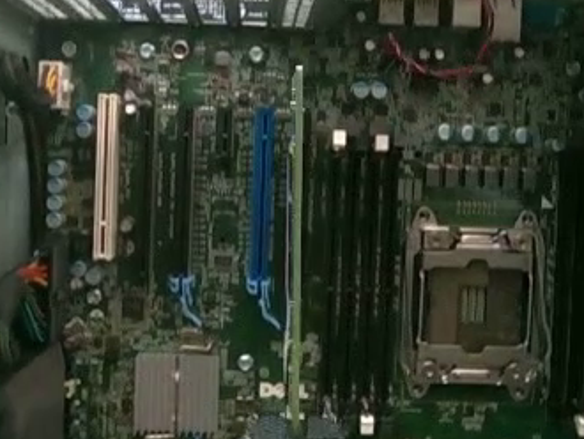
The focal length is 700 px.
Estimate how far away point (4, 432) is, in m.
0.271
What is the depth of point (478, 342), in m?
0.373
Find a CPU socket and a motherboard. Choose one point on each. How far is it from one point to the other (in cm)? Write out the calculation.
CPU socket: at (469, 277), depth ≈ 37.2 cm
Motherboard: at (353, 234), depth ≈ 37.2 cm
Gap across the image ≈ 6.7 cm
Depth gap = 37.2 − 37.2 = 0.0 cm
Total distance = √(gap across the image² + depth gap²) = √(6.7² + 0.0²) = 6.7 cm
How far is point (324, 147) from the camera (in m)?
0.372
